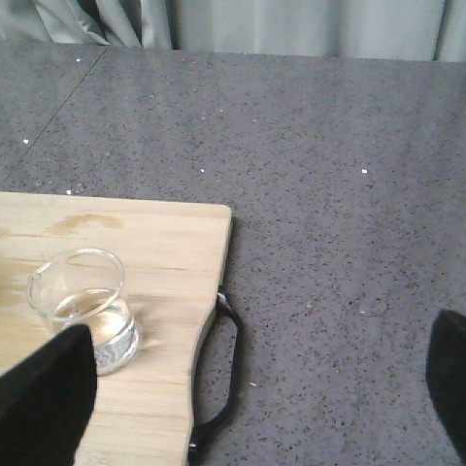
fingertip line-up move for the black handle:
3.2 cm to the left and 12.5 cm down
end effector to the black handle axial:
10.4 cm
